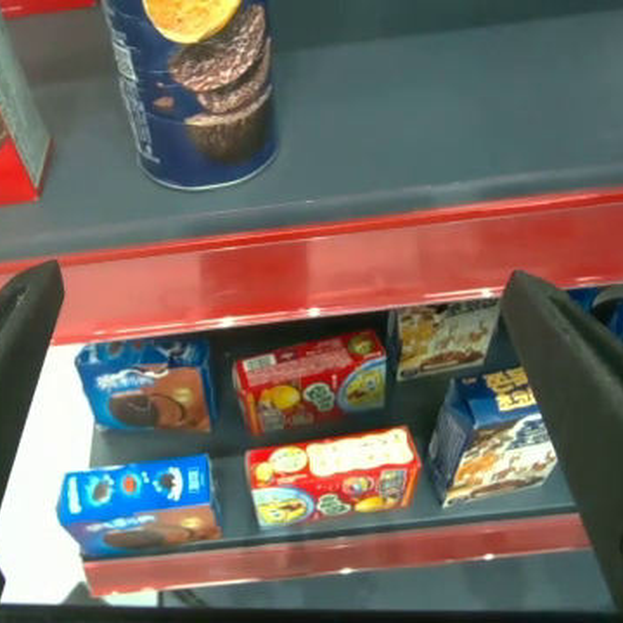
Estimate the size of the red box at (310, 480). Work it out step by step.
Physical span ≈ 13.2 cm
Edge pixels: (251, 490), (420, 464)
Span in the image = √((420 − 251)² + (490 − 464)²) = 171 px
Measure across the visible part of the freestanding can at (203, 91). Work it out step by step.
Physical span ≈ 5.3 cm
Edge pixels: (123, 96), (270, 88)
Span in the image = √((270 − 123)² + (96 − 88)²) = 147 px
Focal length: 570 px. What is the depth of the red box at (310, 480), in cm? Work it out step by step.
Depth = focal length × physical span / span in the image = 570 × 13.2 / 171 = 44.0 cm
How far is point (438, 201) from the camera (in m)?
0.211
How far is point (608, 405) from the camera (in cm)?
8.9
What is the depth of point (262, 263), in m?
0.212
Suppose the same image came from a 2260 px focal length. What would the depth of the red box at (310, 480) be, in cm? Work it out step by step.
Depth = focal length × physical span / span in the image = 2260 × 13.2 / 171 = 174.5 cm
